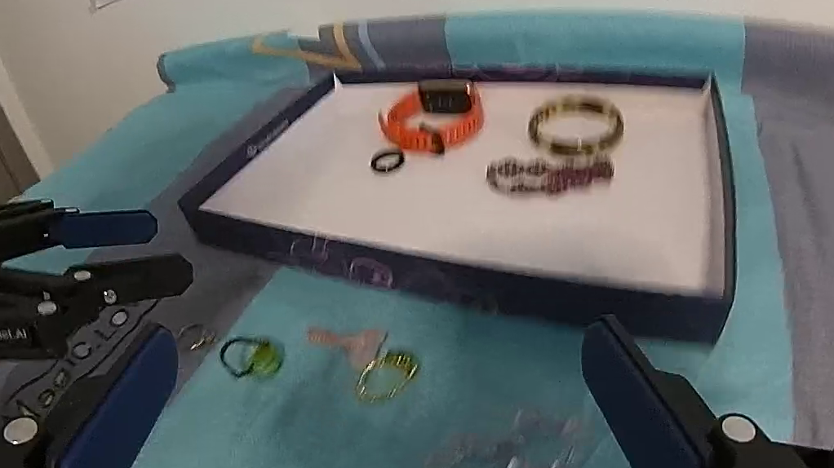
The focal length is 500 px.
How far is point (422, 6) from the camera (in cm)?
43.9
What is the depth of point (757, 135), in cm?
24.3
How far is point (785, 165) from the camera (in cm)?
21.7
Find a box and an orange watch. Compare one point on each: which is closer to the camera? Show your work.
Box: pixel (642, 248), depth ≈ 20.9 cm
Orange watch: pixel (434, 97), depth ≈ 35.4 cm
Comparison: 20.9 < 35.4
Answer: box
